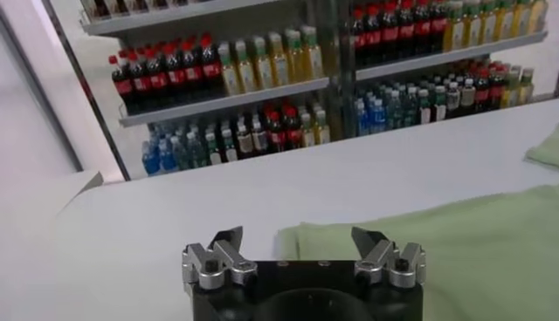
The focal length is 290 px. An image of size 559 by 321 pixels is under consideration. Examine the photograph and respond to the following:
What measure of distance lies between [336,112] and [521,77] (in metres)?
0.89

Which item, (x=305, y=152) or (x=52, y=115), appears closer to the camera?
(x=305, y=152)

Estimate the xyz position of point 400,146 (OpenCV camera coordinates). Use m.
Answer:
(0.176, -0.027, 0.419)

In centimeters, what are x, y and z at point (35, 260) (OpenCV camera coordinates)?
(-27.5, 10.7, 32.1)

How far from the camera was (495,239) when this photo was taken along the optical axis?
0.803 ft

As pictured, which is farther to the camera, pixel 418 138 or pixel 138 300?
pixel 418 138

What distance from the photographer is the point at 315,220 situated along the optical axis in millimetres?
308

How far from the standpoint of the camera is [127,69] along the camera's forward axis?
112.6 cm

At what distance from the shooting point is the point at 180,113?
1178mm

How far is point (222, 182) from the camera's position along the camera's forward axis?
0.41 m

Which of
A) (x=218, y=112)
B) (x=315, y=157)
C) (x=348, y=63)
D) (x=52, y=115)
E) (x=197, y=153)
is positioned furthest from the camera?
(x=52, y=115)

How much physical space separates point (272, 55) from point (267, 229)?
1.01 metres

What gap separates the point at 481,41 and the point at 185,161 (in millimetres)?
1393

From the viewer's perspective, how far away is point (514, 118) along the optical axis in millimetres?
441

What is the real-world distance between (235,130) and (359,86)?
26.43 inches

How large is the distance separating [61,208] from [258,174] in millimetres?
293

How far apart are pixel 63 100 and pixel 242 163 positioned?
1.93 m

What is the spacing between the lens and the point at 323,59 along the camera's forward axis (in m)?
1.21

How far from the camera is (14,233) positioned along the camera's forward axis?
377 mm

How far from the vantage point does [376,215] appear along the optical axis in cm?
29.9

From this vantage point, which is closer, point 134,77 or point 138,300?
point 138,300

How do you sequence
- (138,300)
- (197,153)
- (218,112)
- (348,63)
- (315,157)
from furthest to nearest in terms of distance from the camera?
(218,112)
(197,153)
(348,63)
(315,157)
(138,300)

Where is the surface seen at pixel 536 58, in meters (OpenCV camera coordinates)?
(1.269, -0.529, 1.411)
